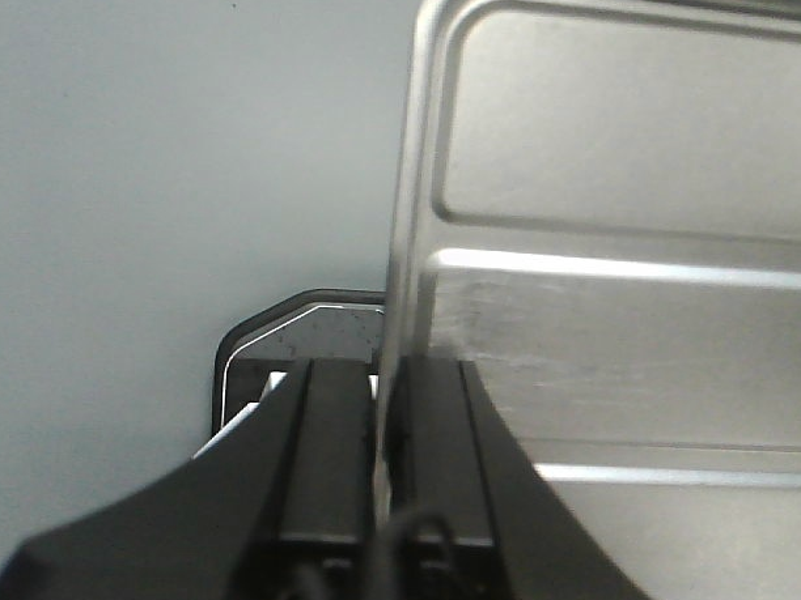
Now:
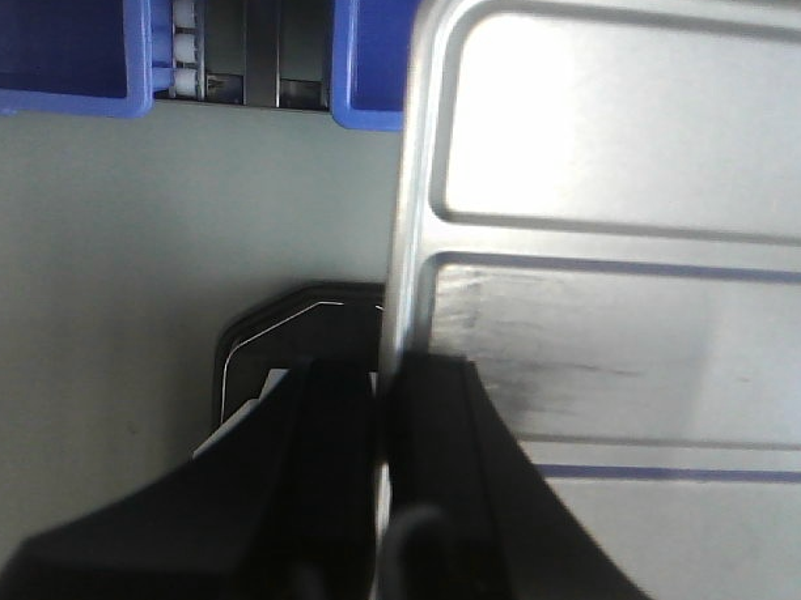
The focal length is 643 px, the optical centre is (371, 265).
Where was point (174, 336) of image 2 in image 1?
[175, 340]
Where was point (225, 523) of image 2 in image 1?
on the gripper
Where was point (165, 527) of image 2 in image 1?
on the gripper
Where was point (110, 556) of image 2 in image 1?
on the gripper
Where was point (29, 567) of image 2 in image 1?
on the gripper
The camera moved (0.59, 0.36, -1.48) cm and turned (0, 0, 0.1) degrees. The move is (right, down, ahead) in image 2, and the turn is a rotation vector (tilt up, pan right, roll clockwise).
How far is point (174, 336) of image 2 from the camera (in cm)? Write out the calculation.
Same point in image 1: (175, 340)
Lens distortion: small
With the camera's turn undone = (175, 340) rotated by (0, 0, -0.1) degrees = (175, 340)
Parallax in y = 340 - 336 = 4 px, too small to triangulate
Depth ≈ 94.0 cm
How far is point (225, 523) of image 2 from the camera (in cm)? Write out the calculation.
Same point in image 1: it moves with the camera, so can't triangulate
Depth ≈ 6.4 cm
